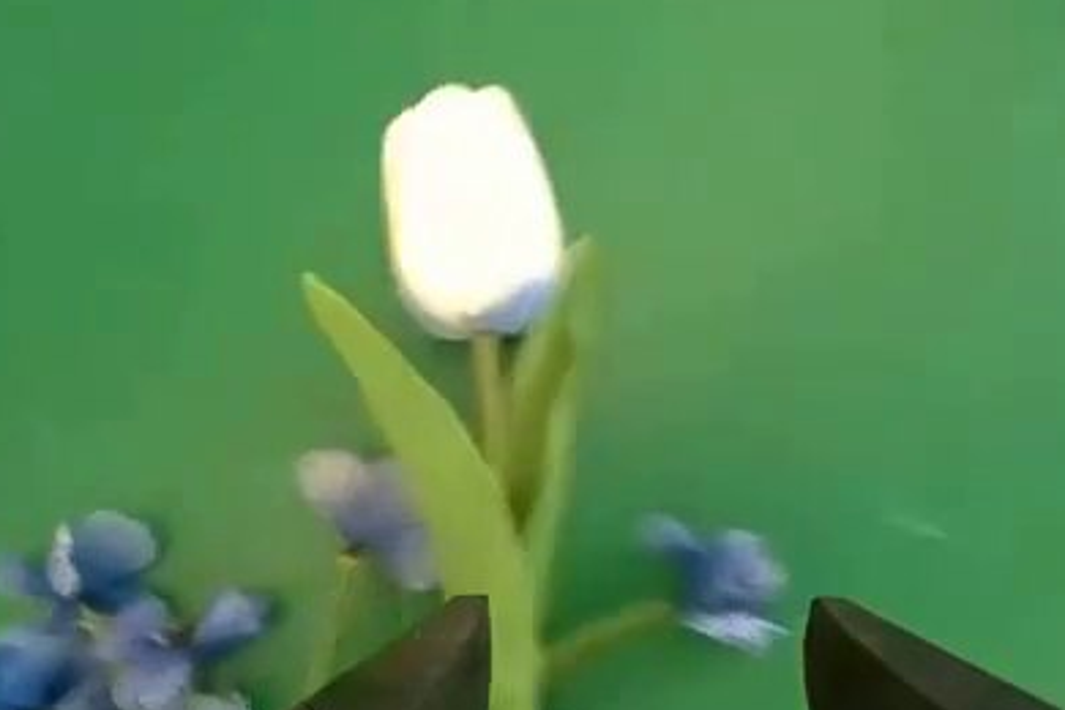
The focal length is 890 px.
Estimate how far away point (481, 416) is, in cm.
17.0
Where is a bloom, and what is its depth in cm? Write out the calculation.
Pixel: (730, 572)
Edge pixels: (705, 635), (724, 530)
Size in the image = sqrt((724 - 705)^2 + (635 - 530)^2) = 107 px
Real size: about 2.1 cm
Distance from the camera = focal length * real size / size in the image = 890 * 2.1 / 107 = 17.5 cm
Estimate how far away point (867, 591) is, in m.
0.176
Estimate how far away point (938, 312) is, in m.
0.176
